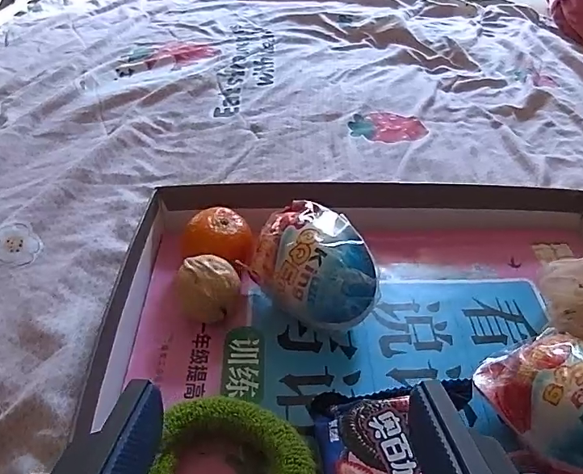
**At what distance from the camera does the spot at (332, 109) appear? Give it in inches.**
~17.6 in

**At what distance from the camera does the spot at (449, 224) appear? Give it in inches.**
~12.4 in

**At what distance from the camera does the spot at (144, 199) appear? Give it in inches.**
~13.2 in

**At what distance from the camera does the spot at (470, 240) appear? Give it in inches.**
~12.0 in

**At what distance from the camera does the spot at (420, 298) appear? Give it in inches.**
~10.4 in

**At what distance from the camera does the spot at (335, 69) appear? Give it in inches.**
~20.5 in

